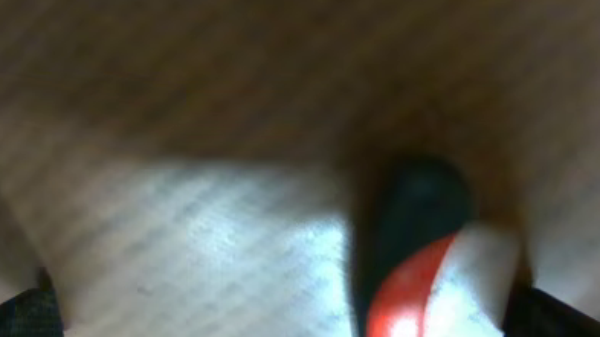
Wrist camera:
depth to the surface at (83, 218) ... 8.8 cm.
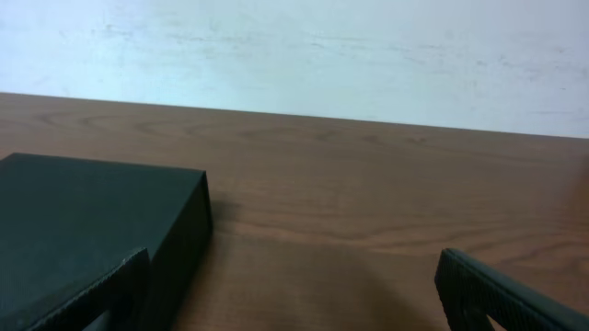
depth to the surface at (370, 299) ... 27.3 cm.
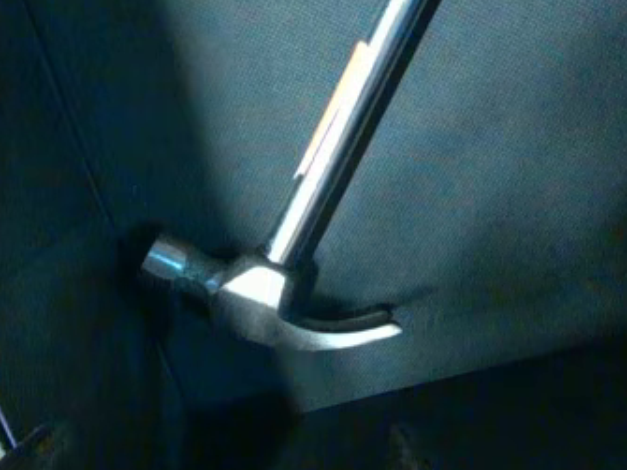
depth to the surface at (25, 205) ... 12.0 cm.
